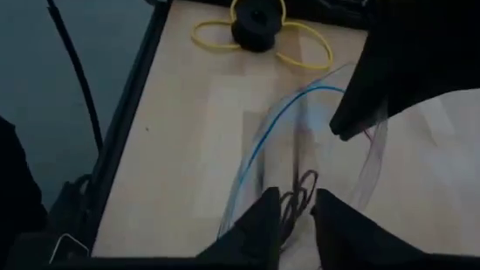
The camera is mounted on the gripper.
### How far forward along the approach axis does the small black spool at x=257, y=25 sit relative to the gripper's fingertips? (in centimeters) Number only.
32.9

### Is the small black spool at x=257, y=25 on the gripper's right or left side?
left

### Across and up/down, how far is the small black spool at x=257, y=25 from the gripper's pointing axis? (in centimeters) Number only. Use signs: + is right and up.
-2.5, 8.3

